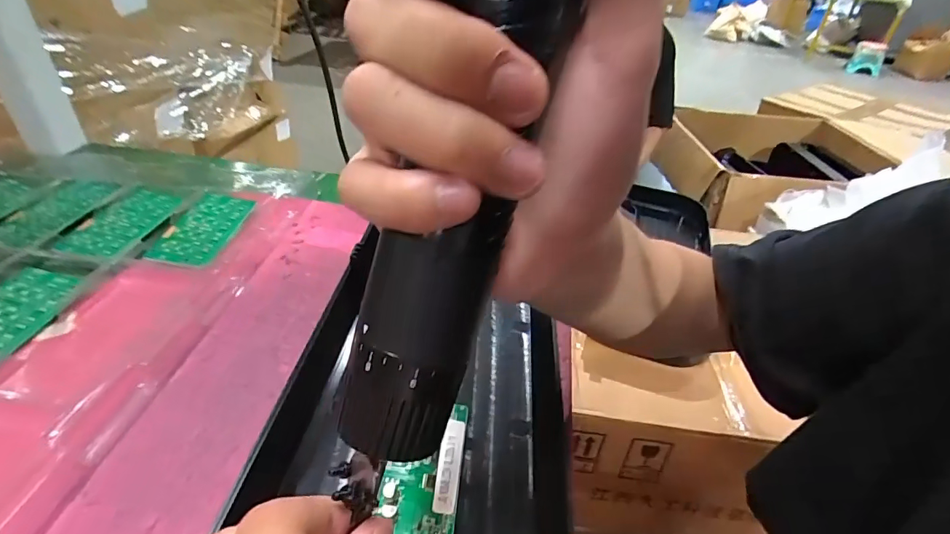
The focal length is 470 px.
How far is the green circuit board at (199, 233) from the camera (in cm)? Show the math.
Opposite edges: (143, 257), (255, 203)
True span: about 10.5 cm
Span in the image = sqrt((255 - 143)^2 + (257 - 203)^2) = 124 px
Distance = focal length * true span / span in the image = 470 * 10.5 / 124 = 39.8 cm
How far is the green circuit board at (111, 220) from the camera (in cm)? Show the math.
Opposite edges: (53, 248), (181, 198)
True span: about 11.7 cm
Span in the image = sqrt((181 - 53)^2 + (248 - 198)^2) = 137 px
Distance = focal length * true span / span in the image = 470 * 11.7 / 137 = 40.1 cm
